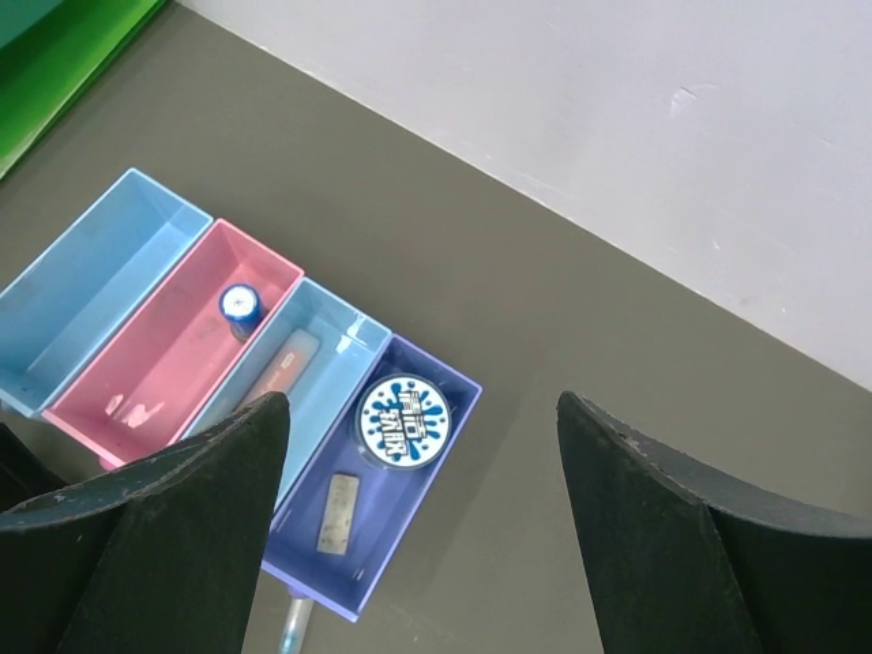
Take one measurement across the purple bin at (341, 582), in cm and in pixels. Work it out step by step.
Physical size ≈ 16.7 cm
Opposite edges: (302, 593), (431, 358)
Size in the image = √((431 − 302)² + (593 − 358)²) = 268 px
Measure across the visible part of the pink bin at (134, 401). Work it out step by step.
Physical size ≈ 16.9 cm
Opposite edges: (90, 449), (268, 249)
Size in the image = √((268 − 90)² + (449 − 249)²) = 268 px
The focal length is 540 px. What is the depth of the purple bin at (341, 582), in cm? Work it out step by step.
Depth = focal length × physical size / size in the image = 540 × 16.7 / 268 = 33.6 cm
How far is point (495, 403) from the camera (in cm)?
43.8
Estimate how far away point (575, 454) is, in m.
0.132
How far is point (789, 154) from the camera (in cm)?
34.3
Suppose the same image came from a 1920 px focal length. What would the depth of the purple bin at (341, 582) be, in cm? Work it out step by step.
Depth = focal length × physical size / size in the image = 1920 × 16.7 / 268 = 119.6 cm
